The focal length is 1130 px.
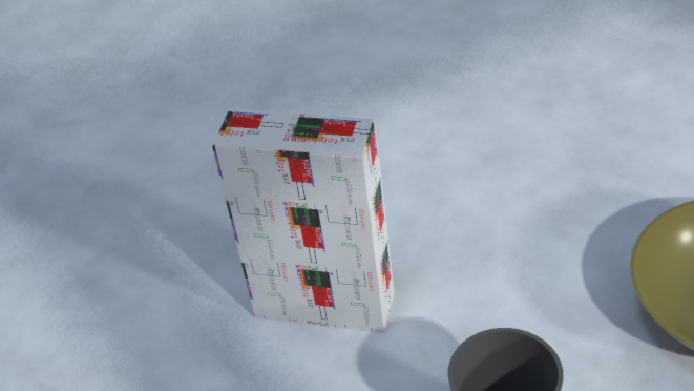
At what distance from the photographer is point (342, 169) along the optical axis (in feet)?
2.36

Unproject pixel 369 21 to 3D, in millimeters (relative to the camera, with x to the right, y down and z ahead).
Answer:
(21, -170, 1106)

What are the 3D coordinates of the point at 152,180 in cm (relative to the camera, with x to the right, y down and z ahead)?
(-16.8, -1.3, 97.6)

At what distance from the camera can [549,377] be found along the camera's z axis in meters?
0.71

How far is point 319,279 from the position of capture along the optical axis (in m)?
0.80

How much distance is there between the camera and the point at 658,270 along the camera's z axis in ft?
2.71

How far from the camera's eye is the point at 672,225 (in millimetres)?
837

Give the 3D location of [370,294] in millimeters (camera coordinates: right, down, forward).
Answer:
(16, 71, 803)

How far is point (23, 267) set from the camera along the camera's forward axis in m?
0.92

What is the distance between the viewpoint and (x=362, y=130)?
725mm

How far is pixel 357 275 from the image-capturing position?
0.79 metres

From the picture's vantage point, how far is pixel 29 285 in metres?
0.90
